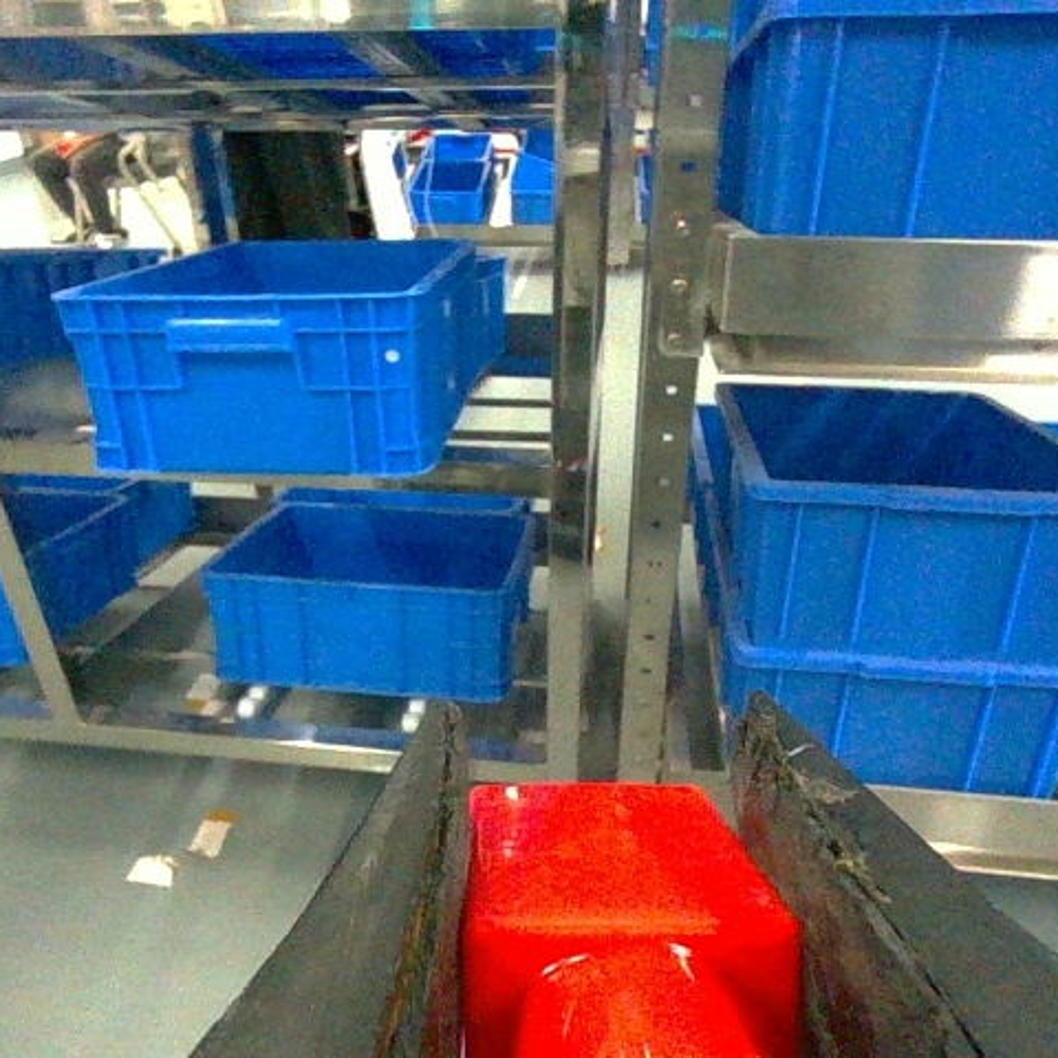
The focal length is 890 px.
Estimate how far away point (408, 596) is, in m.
1.146
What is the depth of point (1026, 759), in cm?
89.5
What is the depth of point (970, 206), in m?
0.621
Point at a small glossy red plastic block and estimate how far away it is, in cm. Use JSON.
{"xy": [618, 913], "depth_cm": 7.7}
